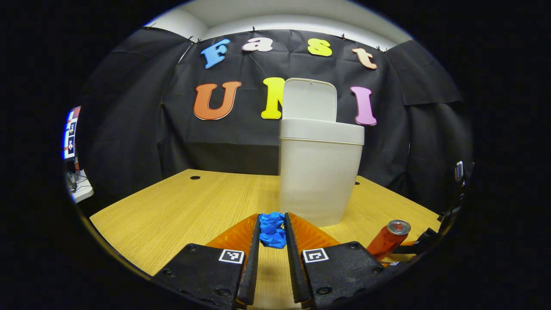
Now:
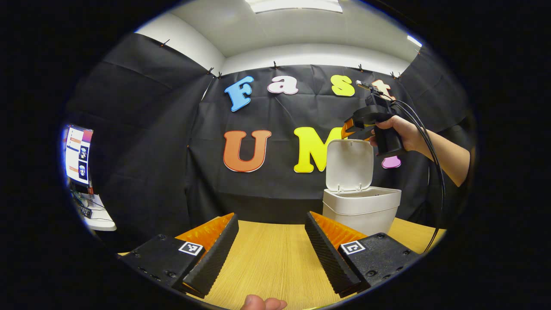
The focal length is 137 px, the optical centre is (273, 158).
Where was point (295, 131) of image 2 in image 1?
[264, 81]
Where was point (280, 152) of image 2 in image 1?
[248, 100]
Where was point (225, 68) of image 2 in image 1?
[206, 35]
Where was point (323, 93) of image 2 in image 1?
[298, 51]
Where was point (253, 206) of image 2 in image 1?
[220, 154]
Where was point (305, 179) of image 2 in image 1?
[272, 125]
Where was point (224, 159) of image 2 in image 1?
[195, 109]
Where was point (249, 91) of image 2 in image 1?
[224, 50]
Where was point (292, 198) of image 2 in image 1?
[257, 145]
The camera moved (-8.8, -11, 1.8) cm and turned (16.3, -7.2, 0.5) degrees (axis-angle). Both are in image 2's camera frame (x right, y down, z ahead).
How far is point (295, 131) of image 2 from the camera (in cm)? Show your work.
Same point in image 1: (264, 81)
Lens distortion: too large to triangulate
Estimated depth ≈ 77.1 cm
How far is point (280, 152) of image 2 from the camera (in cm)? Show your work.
Same point in image 1: (248, 100)
Lens distortion: too large to triangulate
Estimated depth ≈ 74.8 cm
